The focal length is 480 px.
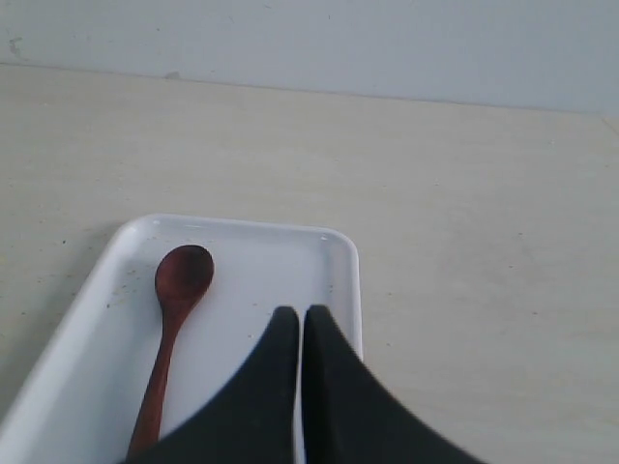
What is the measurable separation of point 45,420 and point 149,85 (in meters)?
0.500

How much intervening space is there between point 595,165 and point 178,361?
1.711 ft

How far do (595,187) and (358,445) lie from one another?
0.565 m

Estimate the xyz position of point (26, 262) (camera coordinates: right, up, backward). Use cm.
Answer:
(-22.0, -3.9, -37.5)

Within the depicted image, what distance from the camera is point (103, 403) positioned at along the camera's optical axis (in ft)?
0.933

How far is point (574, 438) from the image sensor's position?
288mm

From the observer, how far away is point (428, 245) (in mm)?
428

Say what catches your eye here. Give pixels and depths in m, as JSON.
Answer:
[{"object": "tray", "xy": [252, 262], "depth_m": 0.392}, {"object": "wooden spoon", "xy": [169, 330], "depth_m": 0.317}]

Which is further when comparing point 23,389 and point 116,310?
point 116,310

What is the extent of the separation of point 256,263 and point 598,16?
546 millimetres

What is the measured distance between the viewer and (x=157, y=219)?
0.416 metres

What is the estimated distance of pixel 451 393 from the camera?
0.306 m

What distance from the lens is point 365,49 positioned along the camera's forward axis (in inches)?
25.55

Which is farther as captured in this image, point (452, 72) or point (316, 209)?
point (452, 72)

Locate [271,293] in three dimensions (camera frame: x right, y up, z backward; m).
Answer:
(-0.028, -0.062, -0.365)

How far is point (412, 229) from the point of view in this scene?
0.445 meters

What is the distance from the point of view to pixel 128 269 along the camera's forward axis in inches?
14.79
